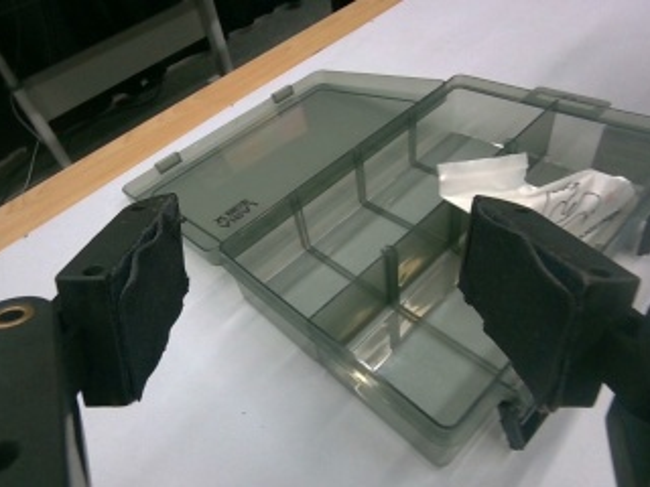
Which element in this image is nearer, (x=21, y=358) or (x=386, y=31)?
(x=21, y=358)

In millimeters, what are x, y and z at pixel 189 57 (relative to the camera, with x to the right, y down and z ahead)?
(-674, -924, 2140)

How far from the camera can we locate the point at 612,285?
0.248ft

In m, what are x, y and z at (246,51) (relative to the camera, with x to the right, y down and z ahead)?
(-0.392, -0.954, 2.162)

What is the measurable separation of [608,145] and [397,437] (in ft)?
0.636

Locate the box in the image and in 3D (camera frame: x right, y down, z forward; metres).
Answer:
(391,274), at (0.029, 0.014, 0.202)

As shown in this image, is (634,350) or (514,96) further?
(514,96)

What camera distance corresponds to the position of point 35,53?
1395 mm

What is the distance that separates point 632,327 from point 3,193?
1.929 meters

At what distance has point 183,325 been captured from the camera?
23.0 centimetres

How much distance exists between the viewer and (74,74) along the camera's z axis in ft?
4.695

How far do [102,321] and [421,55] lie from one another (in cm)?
40.5

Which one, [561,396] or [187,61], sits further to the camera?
[187,61]

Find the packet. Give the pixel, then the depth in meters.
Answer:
[563,187], 0.206 meters

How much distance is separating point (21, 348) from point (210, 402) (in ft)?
0.487

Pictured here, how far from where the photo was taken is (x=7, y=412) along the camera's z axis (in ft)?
0.168

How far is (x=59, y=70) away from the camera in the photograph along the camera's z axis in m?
1.400

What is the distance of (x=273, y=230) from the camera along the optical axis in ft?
0.755

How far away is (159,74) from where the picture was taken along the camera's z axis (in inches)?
78.45
